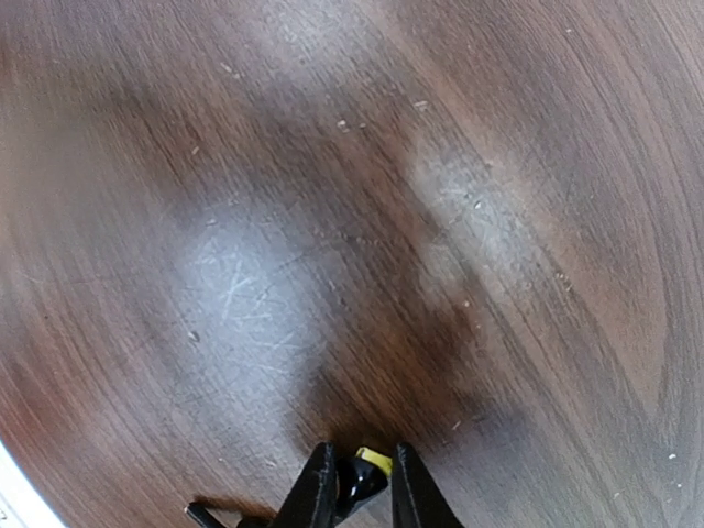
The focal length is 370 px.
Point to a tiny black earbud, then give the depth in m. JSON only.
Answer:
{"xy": [352, 482], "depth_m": 0.092}

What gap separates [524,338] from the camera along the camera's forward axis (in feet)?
0.276

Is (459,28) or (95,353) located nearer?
(459,28)

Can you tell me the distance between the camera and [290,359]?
90mm

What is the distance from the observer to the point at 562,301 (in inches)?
3.22

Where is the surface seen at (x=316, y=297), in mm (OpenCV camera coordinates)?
(-10, 8, 87)

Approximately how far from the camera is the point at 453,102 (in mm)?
77

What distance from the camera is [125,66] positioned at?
81mm

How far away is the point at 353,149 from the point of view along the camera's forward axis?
0.264ft

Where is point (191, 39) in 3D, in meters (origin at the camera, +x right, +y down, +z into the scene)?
(-0.043, -0.058, 0.079)

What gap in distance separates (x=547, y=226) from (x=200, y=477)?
126 millimetres

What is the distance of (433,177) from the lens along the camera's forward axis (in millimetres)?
80

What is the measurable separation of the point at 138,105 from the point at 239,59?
0.104ft

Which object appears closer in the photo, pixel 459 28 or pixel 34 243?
pixel 459 28

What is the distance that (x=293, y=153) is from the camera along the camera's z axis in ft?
0.269

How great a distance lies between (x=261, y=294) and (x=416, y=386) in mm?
44

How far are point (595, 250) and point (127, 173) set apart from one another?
12.3 cm

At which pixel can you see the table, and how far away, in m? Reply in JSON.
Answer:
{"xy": [275, 275], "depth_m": 0.087}
